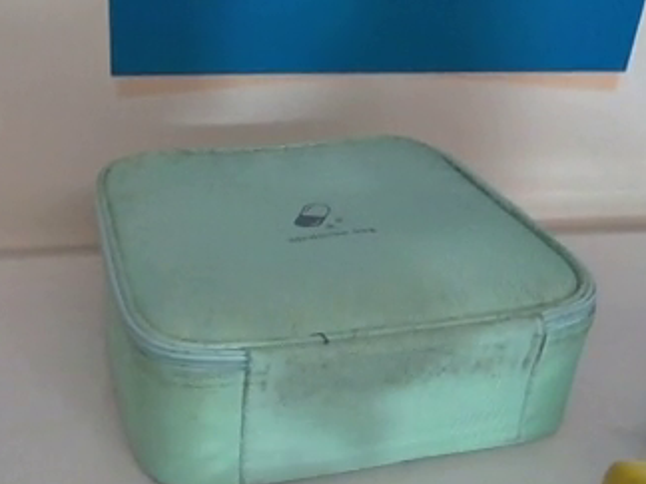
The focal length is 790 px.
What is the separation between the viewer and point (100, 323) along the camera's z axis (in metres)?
0.51

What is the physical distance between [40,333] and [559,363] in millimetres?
312

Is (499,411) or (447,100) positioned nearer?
(499,411)

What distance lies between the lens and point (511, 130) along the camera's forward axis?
67.0 centimetres

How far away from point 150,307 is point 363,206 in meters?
0.17

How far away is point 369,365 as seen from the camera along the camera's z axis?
382mm

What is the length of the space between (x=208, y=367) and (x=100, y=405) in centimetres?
11.9

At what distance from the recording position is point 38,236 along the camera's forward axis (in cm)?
60.7

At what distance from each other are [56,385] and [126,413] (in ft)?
0.24

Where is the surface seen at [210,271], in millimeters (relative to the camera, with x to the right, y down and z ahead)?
(-59, 16, 407)

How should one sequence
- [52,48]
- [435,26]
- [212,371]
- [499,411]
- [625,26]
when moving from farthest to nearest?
[625,26], [435,26], [52,48], [499,411], [212,371]

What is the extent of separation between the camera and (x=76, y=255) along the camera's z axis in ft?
1.90

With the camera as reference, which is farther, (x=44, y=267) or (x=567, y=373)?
(x=44, y=267)

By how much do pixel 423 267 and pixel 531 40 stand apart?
0.29m

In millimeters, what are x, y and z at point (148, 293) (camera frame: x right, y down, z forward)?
(-87, 26, 383)

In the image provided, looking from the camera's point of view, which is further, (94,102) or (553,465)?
(94,102)

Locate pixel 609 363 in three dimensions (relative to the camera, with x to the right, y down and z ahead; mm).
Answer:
(181, 77, 530)

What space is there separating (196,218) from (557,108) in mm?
355

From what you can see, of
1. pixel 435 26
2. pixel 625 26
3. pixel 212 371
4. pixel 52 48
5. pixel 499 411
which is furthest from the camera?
pixel 625 26

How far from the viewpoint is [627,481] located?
0.09 m

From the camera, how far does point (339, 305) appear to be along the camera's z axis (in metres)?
0.40

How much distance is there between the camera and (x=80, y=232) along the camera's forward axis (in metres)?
0.61

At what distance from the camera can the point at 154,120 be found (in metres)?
0.59
